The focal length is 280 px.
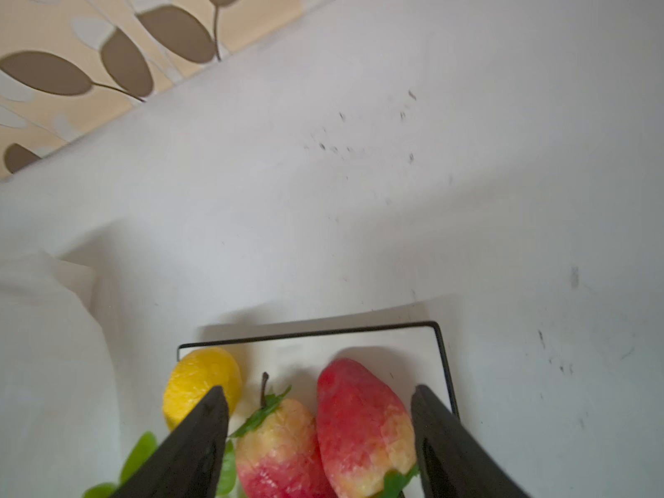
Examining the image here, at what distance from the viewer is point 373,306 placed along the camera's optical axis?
0.689 ft

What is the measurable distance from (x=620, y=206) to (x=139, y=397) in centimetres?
39.0

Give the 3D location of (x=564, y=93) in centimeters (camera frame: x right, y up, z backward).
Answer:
(17.6, 11.1, -22.0)

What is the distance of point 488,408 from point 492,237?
4.04 inches

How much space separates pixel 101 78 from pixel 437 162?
0.477 metres

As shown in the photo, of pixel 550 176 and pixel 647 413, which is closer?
pixel 647 413

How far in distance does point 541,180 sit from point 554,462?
0.163 meters

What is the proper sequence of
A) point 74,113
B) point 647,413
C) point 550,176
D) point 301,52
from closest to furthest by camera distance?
point 647,413
point 550,176
point 301,52
point 74,113

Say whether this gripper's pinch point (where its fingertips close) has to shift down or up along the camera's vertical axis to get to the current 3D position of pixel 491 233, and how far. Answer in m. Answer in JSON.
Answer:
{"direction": "up", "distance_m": 0.059}

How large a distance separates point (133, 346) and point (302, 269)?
0.600 ft

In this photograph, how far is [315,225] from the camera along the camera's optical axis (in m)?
0.244

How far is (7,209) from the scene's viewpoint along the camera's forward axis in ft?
1.340

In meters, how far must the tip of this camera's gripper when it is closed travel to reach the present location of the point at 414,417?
0.033

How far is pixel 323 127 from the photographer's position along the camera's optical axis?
275mm

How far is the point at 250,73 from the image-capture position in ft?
1.100

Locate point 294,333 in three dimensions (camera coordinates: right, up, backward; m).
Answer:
(-0.030, -0.062, -0.220)

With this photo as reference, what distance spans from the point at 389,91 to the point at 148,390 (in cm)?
33.8

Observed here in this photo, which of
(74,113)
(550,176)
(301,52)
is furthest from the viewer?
(74,113)

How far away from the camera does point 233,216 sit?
27.3 centimetres

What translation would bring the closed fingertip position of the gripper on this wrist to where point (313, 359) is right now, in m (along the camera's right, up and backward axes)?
(-0.007, -0.027, -0.110)

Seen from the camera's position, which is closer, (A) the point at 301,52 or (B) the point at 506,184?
(B) the point at 506,184

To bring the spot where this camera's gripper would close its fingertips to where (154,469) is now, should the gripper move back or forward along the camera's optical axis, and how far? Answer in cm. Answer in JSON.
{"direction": "back", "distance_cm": 3.6}

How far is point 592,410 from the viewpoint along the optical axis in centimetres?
16.3

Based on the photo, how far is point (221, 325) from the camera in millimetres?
240

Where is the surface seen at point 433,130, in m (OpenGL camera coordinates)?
(0.086, 0.094, -0.240)

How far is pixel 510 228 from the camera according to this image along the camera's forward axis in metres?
0.202

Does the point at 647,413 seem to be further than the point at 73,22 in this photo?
No
